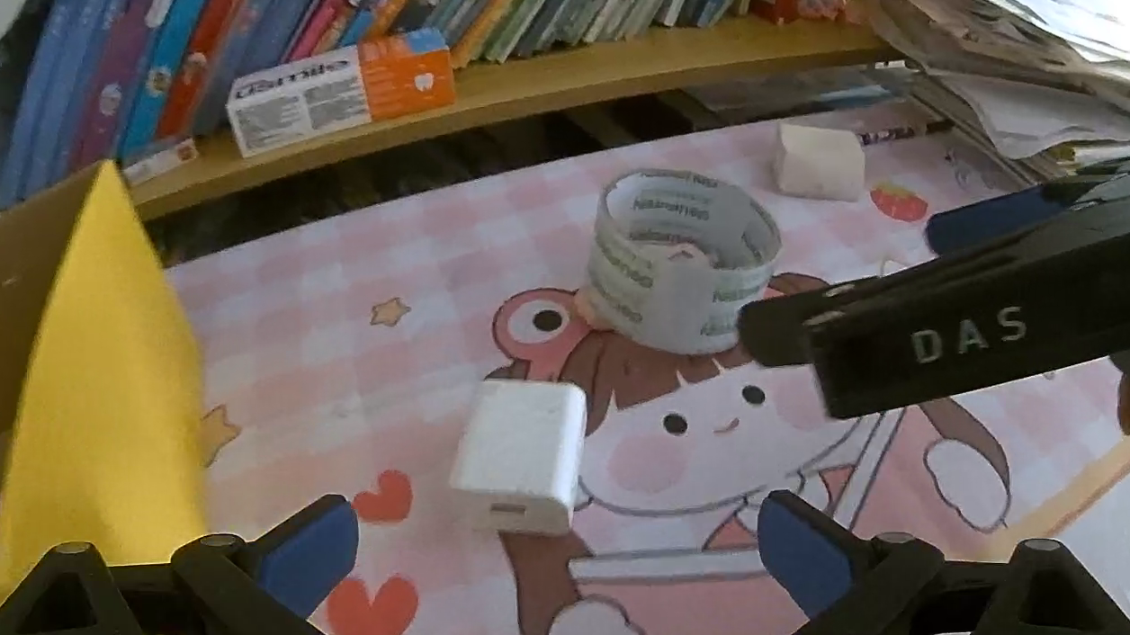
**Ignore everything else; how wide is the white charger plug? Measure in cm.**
4.4

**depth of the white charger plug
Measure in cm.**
22.9

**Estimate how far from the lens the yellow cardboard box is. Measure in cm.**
18.8

